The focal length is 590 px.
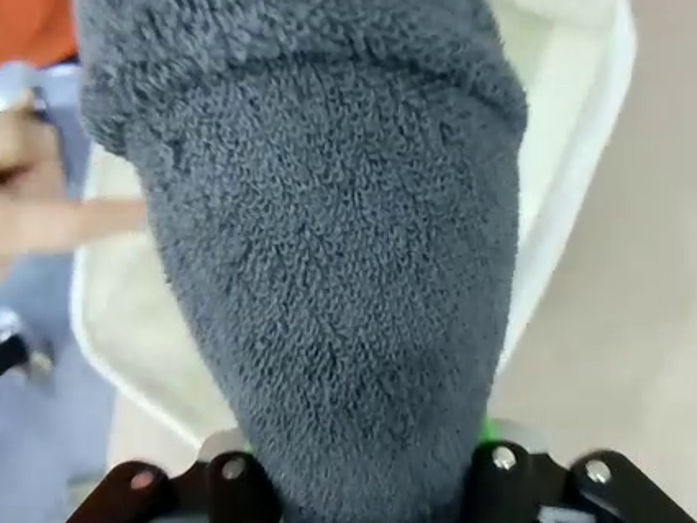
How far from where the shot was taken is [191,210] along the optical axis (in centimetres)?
8.4

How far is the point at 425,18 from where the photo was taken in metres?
0.077

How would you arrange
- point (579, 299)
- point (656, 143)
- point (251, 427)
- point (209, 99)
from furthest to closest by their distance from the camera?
1. point (579, 299)
2. point (656, 143)
3. point (251, 427)
4. point (209, 99)

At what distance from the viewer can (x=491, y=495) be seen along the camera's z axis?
95 mm

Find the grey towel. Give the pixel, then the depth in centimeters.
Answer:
(322, 202), 8.2 centimeters

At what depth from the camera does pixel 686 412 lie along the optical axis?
0.319 meters

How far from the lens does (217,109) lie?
0.256ft

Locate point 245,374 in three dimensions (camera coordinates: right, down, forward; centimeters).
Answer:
(-1.7, 1.8, 9.4)

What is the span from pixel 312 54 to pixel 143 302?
310mm

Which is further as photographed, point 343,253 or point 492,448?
point 492,448

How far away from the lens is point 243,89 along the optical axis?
77mm

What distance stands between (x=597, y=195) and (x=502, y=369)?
0.125 meters

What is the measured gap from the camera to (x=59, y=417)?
74.94 inches

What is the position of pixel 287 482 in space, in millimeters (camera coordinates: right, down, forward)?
(-11, 39, 100)

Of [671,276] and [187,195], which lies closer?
[187,195]

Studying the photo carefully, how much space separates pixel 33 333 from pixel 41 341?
0.053 meters

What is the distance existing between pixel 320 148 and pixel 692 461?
1.187 feet

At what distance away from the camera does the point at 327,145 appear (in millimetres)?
79
